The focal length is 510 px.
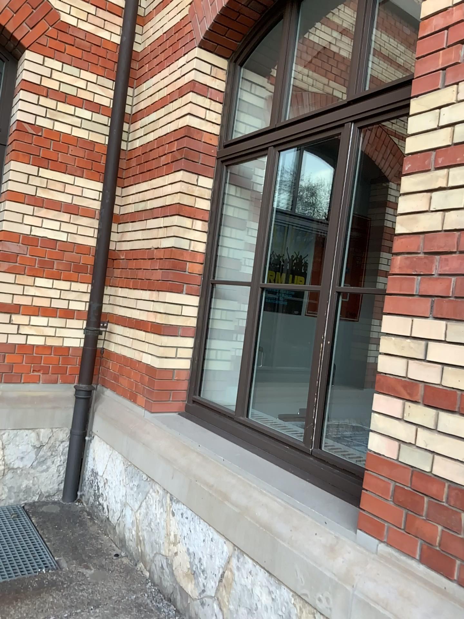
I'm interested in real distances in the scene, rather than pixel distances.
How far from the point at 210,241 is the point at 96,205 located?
106 cm

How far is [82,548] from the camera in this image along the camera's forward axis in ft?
10.0

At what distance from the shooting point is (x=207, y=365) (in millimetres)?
3533

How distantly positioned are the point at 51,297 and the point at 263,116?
2.01 meters

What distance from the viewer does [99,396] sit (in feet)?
12.4

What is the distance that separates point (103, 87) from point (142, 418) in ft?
8.07

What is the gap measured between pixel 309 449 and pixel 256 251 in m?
1.12

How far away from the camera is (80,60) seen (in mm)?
3781

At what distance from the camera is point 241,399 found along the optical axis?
2.93 m

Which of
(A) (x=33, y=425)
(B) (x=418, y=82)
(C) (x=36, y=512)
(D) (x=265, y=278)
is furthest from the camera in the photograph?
(A) (x=33, y=425)

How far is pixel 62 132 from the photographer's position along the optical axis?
3.78 metres

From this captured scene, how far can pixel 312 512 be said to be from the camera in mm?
2006

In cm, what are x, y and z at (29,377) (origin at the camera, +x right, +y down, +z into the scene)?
(-147, 54, 373)

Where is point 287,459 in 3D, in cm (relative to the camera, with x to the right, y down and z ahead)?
(27, 76, 248)

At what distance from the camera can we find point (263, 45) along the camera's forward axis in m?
3.35

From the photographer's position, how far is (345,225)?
8.01 ft

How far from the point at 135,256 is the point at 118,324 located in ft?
1.66

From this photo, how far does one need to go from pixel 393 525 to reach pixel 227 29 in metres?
2.95

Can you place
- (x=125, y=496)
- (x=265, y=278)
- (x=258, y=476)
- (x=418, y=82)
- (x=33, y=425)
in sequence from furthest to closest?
(x=33, y=425), (x=125, y=496), (x=265, y=278), (x=258, y=476), (x=418, y=82)

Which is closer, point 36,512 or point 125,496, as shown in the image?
point 125,496

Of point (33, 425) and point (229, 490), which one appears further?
point (33, 425)

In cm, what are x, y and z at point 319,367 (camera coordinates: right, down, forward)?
(42, 31, 243)

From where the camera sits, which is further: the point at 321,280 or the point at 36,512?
the point at 36,512
